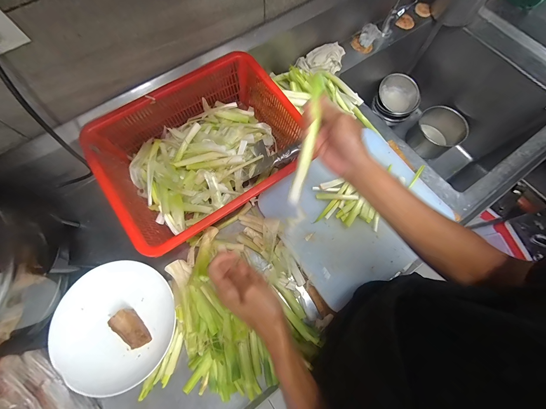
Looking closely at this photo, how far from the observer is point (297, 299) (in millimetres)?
541

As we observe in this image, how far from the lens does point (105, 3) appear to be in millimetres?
399

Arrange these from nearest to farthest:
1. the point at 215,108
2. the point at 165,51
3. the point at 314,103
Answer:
the point at 314,103 → the point at 165,51 → the point at 215,108

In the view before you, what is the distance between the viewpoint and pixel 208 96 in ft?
2.08

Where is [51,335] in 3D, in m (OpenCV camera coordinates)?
(-0.448, 0.266, 0.478)

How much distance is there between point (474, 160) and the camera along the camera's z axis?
104.1 cm

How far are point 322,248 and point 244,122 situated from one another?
38.5 cm

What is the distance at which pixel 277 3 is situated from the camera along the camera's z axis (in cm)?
59.7

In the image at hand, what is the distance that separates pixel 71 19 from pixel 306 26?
57.7 centimetres

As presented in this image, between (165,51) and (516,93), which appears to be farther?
(516,93)

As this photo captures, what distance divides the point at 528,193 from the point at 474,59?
778mm

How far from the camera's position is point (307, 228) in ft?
1.88

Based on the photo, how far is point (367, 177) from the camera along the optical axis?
1.107ft

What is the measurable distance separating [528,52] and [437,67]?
258mm

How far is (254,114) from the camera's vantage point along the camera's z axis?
2.223ft

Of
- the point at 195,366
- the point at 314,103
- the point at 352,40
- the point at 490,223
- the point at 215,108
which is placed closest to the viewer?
the point at 314,103

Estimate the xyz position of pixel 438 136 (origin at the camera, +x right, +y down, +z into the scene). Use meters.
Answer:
(0.756, -0.311, 1.076)

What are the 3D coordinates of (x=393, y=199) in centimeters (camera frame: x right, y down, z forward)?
(17.3, -0.7, 33.9)

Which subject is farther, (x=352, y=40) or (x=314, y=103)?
(x=352, y=40)

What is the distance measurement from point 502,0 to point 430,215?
106.4 centimetres

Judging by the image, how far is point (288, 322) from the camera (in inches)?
20.53

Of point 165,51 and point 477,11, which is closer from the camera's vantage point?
point 165,51

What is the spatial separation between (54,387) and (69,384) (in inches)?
1.20
